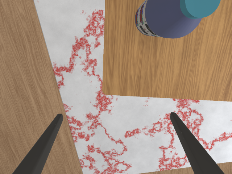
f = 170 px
Query: Range to the spot at pixel [25, 16]?
Result: 101.5 cm
Query: Next: the spot at pixel [141, 160] or the bottle seen at [172, 16], which is closer to the camera?
Result: the bottle seen at [172, 16]
Query: Find the distance between the bottle seen at [172, 16] and the spot at pixel [25, 16].
Result: 109.0 cm
Query: How far is the spot at pixel [61, 128] from where the picture was taken?
Result: 125.0 cm
Query: does the spot at pixel [88, 28] sit further than 30 cm away from the lens
Write 1 for yes and 0 for no.
Result: 1
Query: What's the length of the vector from the spot at pixel [141, 160] to the spot at pixel [88, 28]?
Result: 36.8 cm
Query: How far into the scene is the spot at pixel [70, 153], counting from the camera?
Result: 131.9 cm
Query: Need depth of the spot at pixel [207, 111] from the camera.
Result: 41.9 cm
